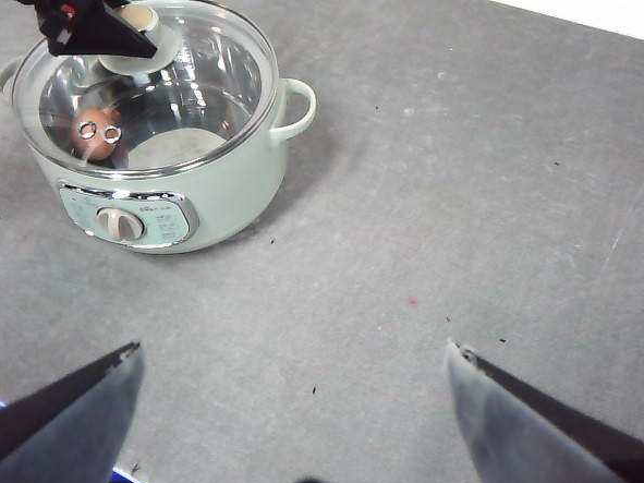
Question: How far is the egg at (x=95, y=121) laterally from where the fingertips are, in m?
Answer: 0.208 m to the left

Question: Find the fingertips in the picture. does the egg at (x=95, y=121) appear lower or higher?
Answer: higher

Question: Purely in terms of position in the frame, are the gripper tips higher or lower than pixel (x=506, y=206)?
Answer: lower

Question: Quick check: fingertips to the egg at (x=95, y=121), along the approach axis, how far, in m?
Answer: 0.397 m

